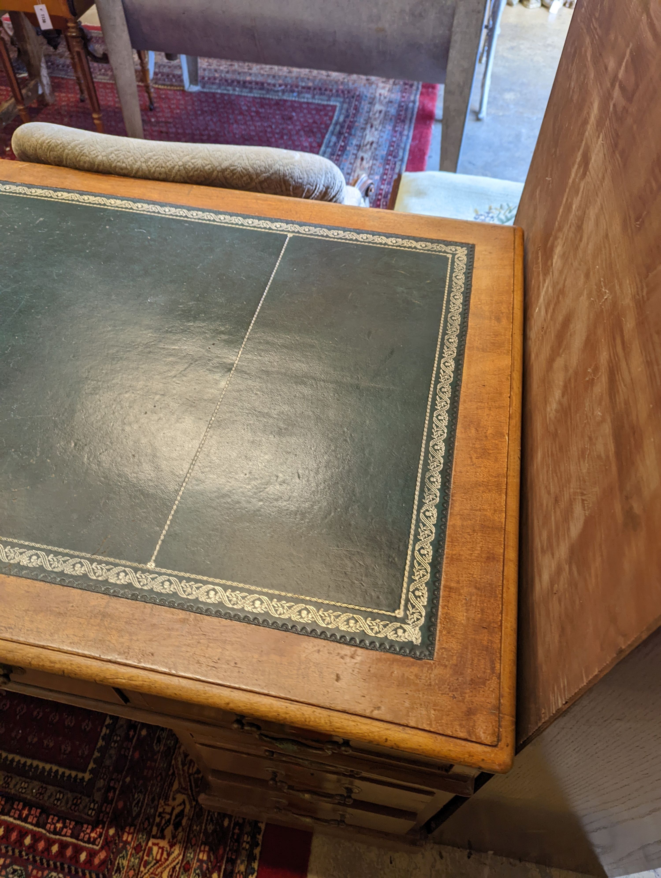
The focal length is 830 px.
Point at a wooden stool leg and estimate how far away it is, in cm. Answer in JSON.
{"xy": [83, 70], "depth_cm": 236.7}
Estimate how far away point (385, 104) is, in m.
2.827
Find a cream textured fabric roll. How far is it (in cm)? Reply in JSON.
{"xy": [182, 162], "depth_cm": 128.1}
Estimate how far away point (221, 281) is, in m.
1.161
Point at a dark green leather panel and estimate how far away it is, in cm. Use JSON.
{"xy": [319, 430], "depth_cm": 99.8}
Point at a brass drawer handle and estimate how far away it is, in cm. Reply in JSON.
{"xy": [291, 741], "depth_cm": 92.9}
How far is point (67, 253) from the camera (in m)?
1.194
